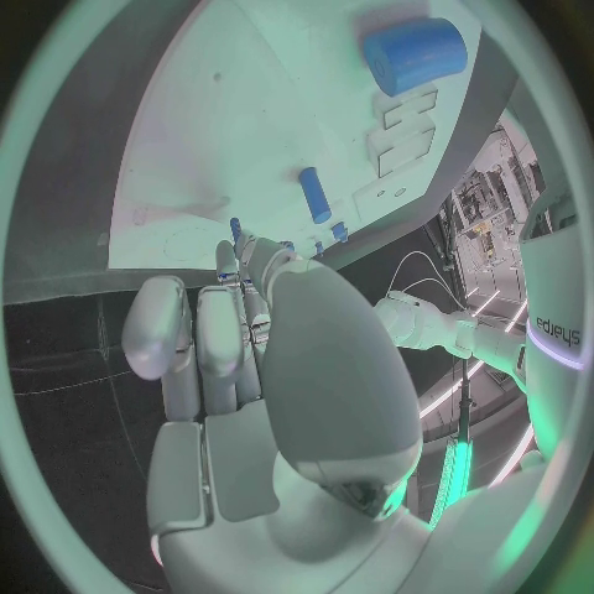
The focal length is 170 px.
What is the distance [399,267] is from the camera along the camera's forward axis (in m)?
0.638

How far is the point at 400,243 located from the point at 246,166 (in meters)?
0.757

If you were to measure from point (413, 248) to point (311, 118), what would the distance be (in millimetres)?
766

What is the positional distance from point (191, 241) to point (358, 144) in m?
0.196

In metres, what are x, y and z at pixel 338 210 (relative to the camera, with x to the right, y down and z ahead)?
(0.071, -0.102, 0.232)

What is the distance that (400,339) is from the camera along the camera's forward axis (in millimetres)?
320

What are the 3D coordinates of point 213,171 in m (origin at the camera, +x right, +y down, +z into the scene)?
(-0.056, -0.072, 0.099)

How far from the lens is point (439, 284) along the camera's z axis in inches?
22.97

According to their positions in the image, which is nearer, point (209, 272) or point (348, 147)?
point (348, 147)

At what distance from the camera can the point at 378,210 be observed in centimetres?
27.7

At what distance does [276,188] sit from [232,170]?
0.165 ft

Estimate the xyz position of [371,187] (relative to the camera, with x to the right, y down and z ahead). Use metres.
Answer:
(0.110, -0.118, 0.193)

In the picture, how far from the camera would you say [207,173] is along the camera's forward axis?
9.8 centimetres

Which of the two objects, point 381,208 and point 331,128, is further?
point 381,208

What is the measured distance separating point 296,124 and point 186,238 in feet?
0.481

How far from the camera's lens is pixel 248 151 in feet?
0.317

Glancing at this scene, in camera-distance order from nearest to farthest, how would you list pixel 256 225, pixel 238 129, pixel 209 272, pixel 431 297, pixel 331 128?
1. pixel 238 129
2. pixel 331 128
3. pixel 256 225
4. pixel 209 272
5. pixel 431 297

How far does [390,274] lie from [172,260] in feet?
2.505

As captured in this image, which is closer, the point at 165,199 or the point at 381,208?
the point at 165,199

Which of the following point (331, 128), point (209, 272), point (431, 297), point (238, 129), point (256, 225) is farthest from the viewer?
point (431, 297)

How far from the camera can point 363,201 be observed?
221 millimetres

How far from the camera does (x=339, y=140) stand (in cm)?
11.4

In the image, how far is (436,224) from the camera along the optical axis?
1.957 ft
